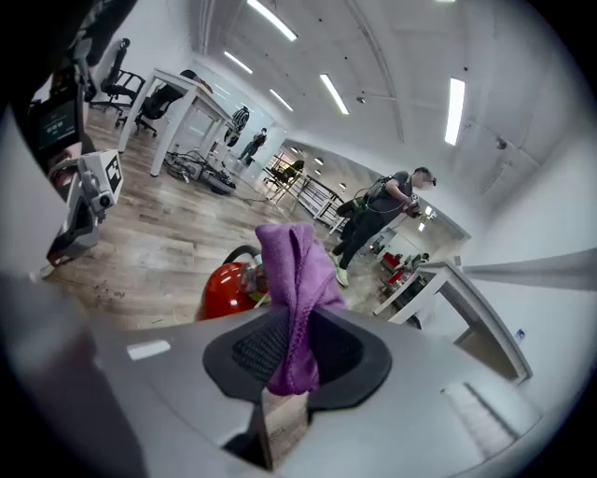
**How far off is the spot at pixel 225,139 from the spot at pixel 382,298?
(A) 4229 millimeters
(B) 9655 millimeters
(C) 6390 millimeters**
A

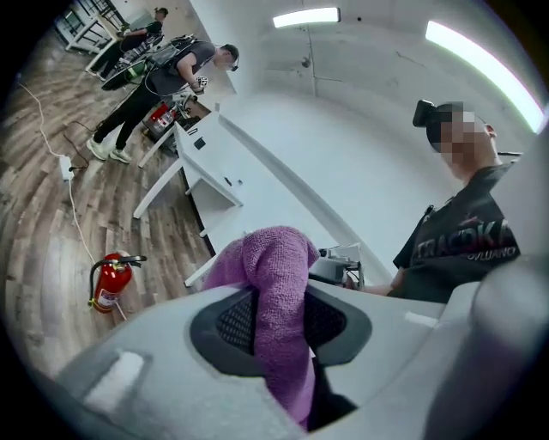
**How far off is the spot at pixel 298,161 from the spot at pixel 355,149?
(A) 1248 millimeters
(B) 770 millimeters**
B

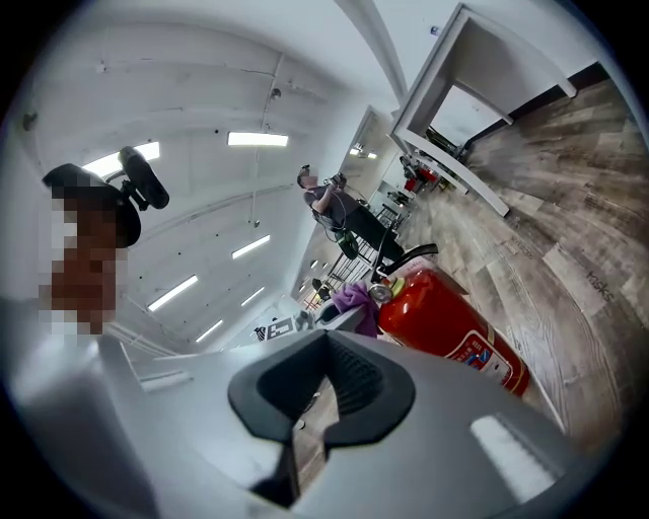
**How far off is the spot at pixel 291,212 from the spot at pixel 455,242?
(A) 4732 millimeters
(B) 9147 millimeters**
A

